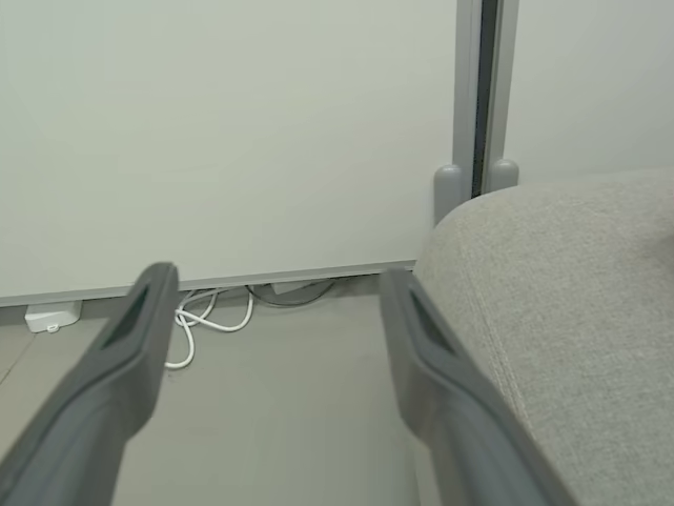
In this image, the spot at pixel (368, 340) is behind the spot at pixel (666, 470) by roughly 60 cm.
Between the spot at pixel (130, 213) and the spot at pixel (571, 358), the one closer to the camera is the spot at pixel (571, 358).
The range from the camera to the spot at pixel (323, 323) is 87 cm.
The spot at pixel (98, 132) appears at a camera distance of 71 cm.
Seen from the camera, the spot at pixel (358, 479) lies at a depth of 62 cm.
